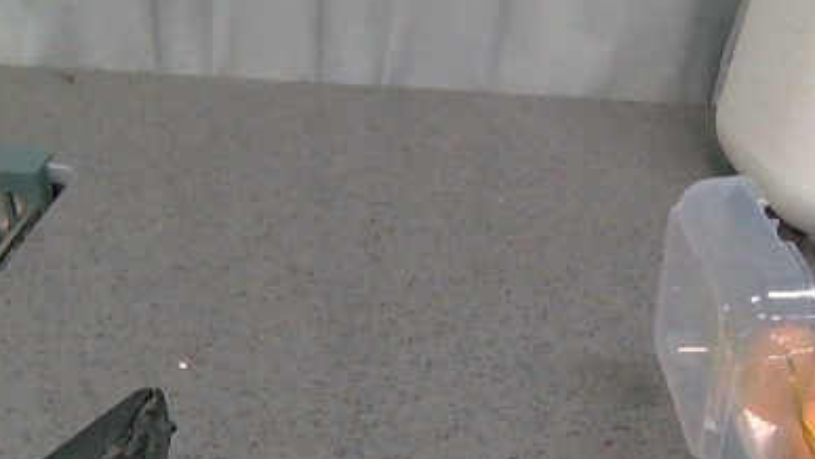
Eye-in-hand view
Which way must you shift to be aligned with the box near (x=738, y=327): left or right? Right
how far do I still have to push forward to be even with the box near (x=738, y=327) Approx. 17.1 centimetres
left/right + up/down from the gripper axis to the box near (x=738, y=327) Right by 10.0 centimetres and down by 10.3 centimetres
